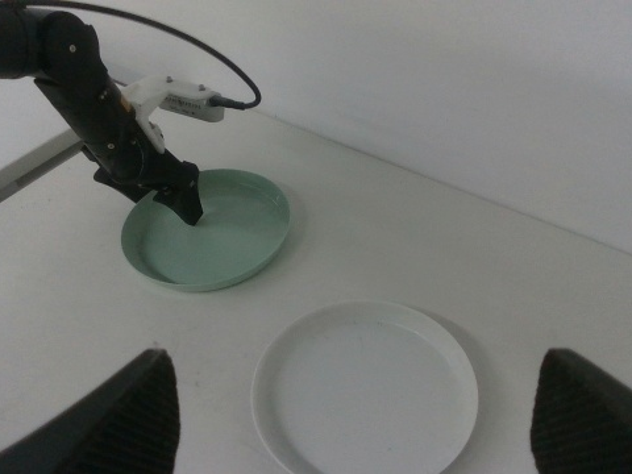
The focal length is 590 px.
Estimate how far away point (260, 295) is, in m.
0.60
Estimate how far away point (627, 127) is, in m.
0.53
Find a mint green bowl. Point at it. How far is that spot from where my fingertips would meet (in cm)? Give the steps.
Where the fingertips would meet: pixel (357, 394), depth ≈ 11.9 cm
Mint green bowl: pixel (208, 256), depth ≈ 63.3 cm
Ahead = object depth - fingertip depth = 63.3 - 11.9 = 51.4 cm
Right of the fingertips ≈ -12.9 cm
Down from the fingertips ≈ -1.0 cm
Distance = √(ahead² + right² + down²) = √(51.4² + (-12.9)² + (-1.0)²) = 53.0 cm
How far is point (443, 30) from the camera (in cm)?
58.6
